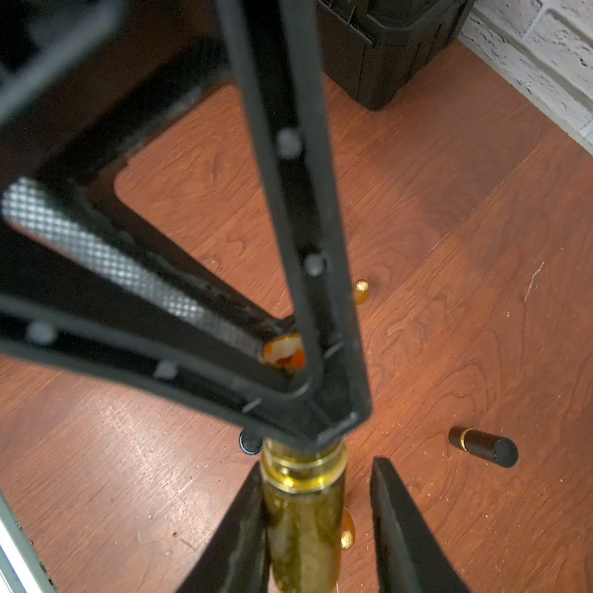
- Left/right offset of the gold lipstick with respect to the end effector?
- Left: 0.005 m
